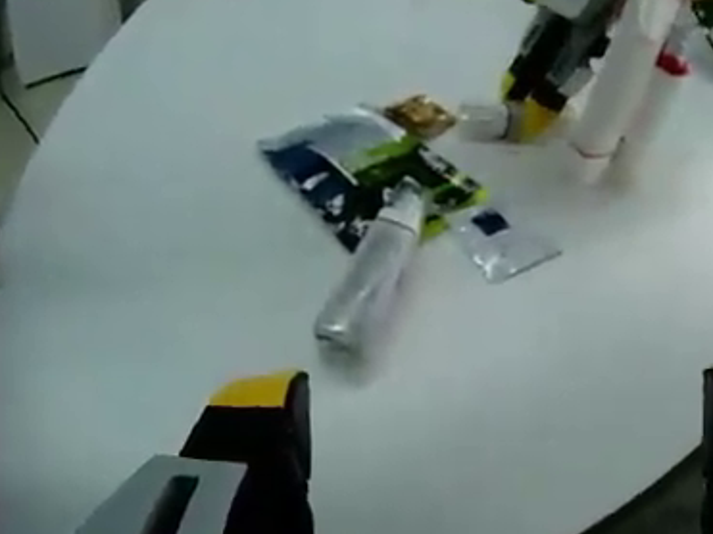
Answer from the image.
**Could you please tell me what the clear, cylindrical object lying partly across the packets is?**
It appears to be a clear bottle lying on its side.

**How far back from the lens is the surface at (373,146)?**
around 12.9 inches

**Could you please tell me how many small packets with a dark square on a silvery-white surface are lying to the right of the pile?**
Just one.

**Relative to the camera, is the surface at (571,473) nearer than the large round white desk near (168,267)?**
yes

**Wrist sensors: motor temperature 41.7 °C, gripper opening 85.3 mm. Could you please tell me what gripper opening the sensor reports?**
85.3 mm

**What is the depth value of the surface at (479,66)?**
around 17.6 inches

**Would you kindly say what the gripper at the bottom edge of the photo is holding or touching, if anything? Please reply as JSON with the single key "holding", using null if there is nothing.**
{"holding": null}

